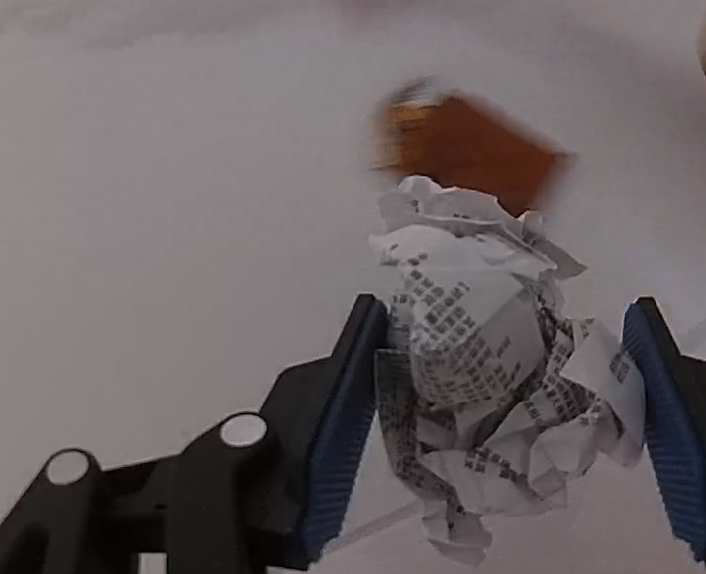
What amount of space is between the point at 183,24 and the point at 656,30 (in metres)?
0.213

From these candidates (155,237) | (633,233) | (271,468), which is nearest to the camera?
(271,468)

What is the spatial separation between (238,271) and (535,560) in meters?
0.141

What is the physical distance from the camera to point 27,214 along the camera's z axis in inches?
9.47

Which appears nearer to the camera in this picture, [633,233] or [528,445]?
[528,445]

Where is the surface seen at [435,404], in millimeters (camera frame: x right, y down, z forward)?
(13, 20, 101)

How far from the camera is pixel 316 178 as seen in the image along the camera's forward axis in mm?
224

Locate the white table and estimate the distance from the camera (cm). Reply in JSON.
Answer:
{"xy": [20, 320], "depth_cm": 22.8}

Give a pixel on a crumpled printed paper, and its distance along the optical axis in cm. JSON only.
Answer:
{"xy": [495, 360], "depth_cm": 9.0}

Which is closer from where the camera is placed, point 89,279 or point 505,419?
point 505,419

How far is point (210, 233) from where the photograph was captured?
0.225m

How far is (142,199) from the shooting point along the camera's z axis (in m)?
0.233

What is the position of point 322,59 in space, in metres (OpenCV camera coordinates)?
(-0.015, -0.091, 0.238)

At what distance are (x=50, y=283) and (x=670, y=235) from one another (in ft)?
0.796

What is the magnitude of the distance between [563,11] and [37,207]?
244mm

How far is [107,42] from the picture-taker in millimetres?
259

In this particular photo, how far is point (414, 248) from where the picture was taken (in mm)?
109

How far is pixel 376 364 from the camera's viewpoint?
0.111 metres

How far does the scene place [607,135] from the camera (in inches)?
8.34
